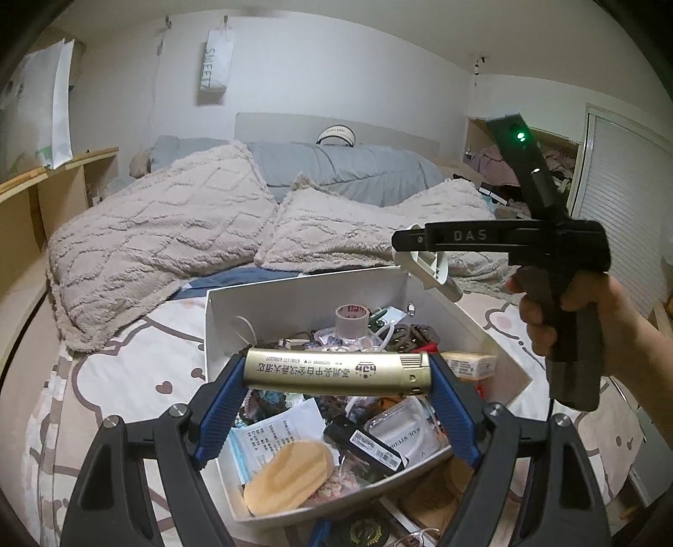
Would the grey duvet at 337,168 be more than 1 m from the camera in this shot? No
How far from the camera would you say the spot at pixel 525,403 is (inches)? 11.5 in
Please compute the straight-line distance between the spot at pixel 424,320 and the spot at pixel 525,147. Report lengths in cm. 31.0 cm
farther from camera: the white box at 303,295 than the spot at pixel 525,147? Yes
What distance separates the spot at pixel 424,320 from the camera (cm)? 38.5 cm
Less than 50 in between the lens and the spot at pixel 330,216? Yes
